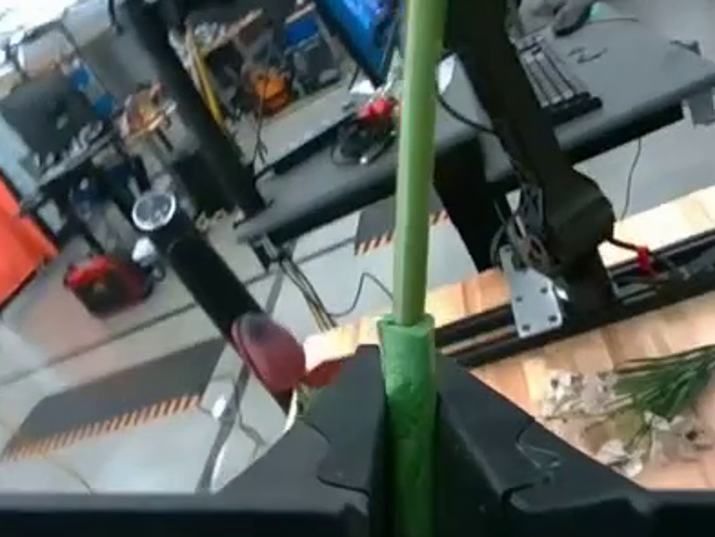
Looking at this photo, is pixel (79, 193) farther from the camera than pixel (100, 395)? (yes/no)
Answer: yes
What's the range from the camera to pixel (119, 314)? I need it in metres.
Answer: 4.01 metres
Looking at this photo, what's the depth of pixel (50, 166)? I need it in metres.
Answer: 3.58 metres
